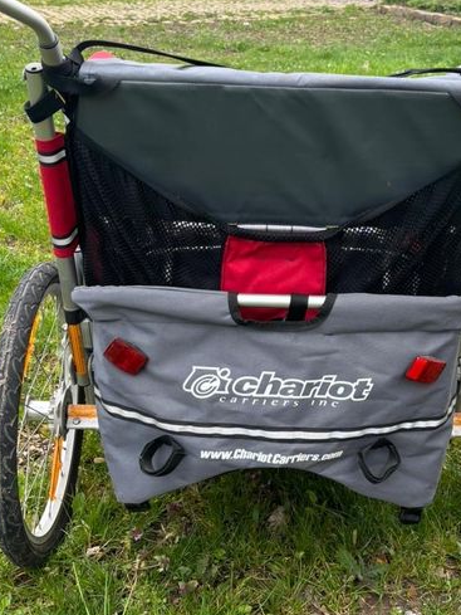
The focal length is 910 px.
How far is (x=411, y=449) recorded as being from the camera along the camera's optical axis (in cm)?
199

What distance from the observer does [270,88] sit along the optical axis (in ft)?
5.85

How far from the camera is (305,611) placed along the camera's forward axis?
2.22 m

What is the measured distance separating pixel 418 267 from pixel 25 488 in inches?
44.1

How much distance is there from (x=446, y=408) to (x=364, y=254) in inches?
15.1

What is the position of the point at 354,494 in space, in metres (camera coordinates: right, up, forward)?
(0.35, -0.53, 2.58)

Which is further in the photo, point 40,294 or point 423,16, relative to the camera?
point 423,16

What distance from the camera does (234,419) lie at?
195 cm

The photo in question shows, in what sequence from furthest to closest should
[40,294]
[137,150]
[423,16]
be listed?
1. [423,16]
2. [40,294]
3. [137,150]

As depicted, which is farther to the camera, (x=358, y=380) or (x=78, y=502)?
(x=78, y=502)

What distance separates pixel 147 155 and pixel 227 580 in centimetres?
109

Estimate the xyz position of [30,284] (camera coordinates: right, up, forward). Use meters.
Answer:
(-0.48, 0.06, 2.26)

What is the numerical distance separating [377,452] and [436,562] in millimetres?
530

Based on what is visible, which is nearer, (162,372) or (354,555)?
(162,372)

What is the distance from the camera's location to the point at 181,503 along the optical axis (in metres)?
2.60

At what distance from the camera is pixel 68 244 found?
2100 mm

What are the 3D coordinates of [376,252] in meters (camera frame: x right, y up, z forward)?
(0.32, 0.12, 1.97)

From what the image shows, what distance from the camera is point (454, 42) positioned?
11.2 m

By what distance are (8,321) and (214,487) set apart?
0.81 metres

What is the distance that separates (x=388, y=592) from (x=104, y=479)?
899 mm

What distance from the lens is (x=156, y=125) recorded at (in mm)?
1848

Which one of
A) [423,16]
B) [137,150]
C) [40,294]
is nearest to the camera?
[137,150]

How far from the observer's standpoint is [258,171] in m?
1.87
